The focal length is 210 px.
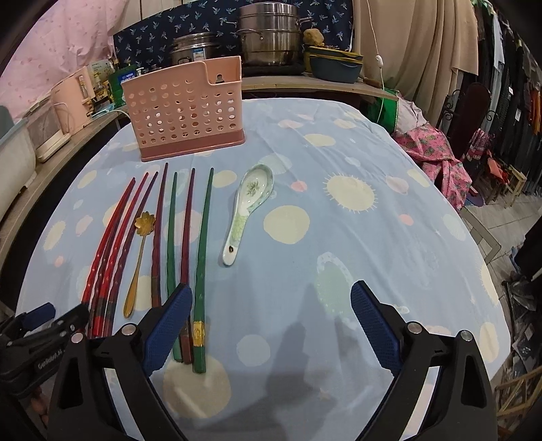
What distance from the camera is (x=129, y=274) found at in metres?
0.17

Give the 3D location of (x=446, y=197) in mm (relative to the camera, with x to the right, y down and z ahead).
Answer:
(692, -121, 615)

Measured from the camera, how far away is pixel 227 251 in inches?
7.24

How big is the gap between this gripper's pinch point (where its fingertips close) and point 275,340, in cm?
4.4

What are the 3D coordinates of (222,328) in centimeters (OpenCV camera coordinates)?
(-3.7, 7.5, 14.1)

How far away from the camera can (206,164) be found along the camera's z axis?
27.8 centimetres

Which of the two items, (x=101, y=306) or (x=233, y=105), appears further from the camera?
(x=233, y=105)

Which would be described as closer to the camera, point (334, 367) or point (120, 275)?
point (334, 367)

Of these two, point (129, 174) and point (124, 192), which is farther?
point (129, 174)

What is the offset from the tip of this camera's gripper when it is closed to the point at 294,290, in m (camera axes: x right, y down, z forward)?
(0.016, 0.013, 0.032)

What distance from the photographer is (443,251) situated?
0.589 ft

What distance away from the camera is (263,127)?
360 millimetres

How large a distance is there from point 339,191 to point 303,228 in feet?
0.24

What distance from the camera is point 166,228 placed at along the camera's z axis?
0.20m

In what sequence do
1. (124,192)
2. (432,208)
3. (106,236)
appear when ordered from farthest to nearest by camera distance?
(124,192) → (432,208) → (106,236)

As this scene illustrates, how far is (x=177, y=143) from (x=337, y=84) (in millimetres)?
662

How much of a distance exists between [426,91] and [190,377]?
4.908 ft

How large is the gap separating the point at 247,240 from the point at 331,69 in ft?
2.62

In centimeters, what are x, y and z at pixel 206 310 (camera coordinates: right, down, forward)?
(-5.1, 6.4, 14.9)

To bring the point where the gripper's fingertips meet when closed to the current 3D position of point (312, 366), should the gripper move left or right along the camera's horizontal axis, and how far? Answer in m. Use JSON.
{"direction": "right", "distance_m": 0.027}

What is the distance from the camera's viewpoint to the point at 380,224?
20.6cm

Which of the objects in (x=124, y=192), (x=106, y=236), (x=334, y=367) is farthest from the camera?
(x=124, y=192)

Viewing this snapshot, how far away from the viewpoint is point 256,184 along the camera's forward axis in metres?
0.24

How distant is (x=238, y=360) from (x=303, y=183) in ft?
0.65

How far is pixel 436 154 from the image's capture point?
2.110 ft

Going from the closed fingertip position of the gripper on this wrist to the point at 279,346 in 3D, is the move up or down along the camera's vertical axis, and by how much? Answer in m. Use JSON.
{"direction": "down", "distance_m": 0.048}

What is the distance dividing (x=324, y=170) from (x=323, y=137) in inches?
4.25
